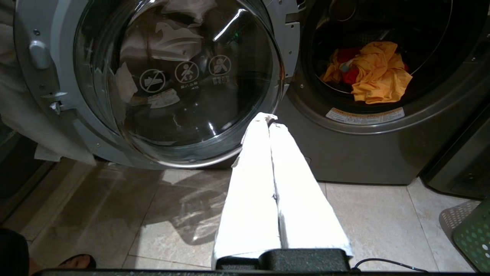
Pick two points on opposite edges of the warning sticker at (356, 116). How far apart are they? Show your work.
Physical span ≈ 24.5 cm
Opposite edges: (326, 116), (404, 116)
Span in the image = 404 − 326 = 78 px
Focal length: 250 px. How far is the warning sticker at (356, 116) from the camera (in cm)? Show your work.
Distance from the camera = focal length × physical span / span in the image = 250 × 24.5 / 78 = 78.5 cm
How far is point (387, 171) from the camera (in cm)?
94.5
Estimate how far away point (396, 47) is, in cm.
77.7
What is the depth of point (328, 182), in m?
1.028
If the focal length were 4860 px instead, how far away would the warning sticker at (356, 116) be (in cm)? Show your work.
Distance from the camera = focal length × physical span / span in the image = 4860 × 24.5 / 78 = 1526.5 cm
